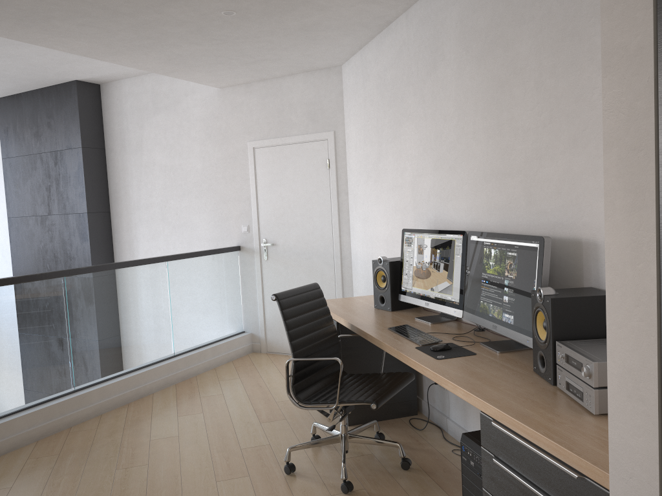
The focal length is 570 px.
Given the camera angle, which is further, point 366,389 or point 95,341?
point 95,341

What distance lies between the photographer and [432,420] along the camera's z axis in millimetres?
3785

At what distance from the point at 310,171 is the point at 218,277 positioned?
1370mm

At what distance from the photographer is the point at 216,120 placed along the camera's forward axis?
5.86m

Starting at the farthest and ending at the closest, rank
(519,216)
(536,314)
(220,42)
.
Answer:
1. (220,42)
2. (519,216)
3. (536,314)

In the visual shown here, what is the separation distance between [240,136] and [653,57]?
15.9ft

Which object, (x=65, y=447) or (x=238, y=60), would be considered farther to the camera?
(x=238, y=60)

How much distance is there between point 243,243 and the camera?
5.83 m

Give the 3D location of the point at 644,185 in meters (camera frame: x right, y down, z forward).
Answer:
(0.68, -0.14, 1.25)

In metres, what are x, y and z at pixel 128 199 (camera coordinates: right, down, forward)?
(-2.32, -0.56, 6.57)

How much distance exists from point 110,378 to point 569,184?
11.9 ft

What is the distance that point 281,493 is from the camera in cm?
294

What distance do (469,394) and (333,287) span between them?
3325mm

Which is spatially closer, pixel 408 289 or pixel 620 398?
pixel 620 398

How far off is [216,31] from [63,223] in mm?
3768

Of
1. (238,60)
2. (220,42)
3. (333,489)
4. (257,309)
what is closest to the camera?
(333,489)

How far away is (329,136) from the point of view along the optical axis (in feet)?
17.2

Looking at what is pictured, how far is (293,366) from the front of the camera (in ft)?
10.0

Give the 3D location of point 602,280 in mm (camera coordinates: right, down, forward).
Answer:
(1052, 127, 2224)

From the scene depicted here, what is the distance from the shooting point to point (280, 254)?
5626mm

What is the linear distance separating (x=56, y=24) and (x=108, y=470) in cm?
277

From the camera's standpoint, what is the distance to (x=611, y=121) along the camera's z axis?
1.33m

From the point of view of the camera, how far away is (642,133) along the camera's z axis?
1.25m
